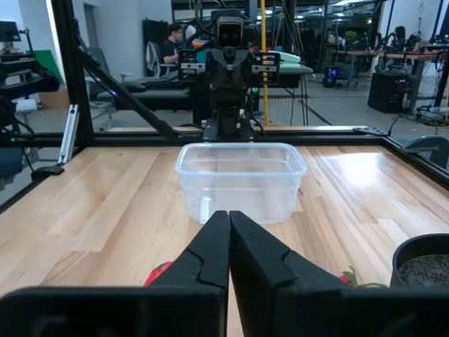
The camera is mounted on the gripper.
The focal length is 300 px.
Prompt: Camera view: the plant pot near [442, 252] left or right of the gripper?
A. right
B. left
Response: A

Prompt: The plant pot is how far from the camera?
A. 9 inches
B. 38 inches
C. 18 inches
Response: A

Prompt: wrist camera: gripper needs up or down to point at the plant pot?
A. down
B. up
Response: A

